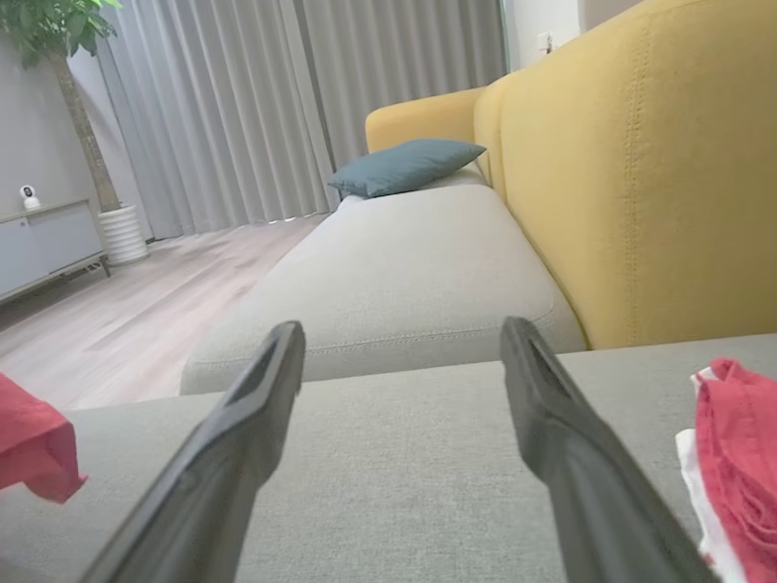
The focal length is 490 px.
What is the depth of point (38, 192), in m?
2.997
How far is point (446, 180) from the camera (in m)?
1.817
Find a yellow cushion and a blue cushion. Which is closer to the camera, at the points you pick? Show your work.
Yellow cushion: pixel (715, 131), depth: about 44.9 cm
Blue cushion: pixel (392, 171), depth: about 169.6 cm
Compare the depths: 44.9 < 169.6
Closer: yellow cushion
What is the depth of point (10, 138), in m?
2.836
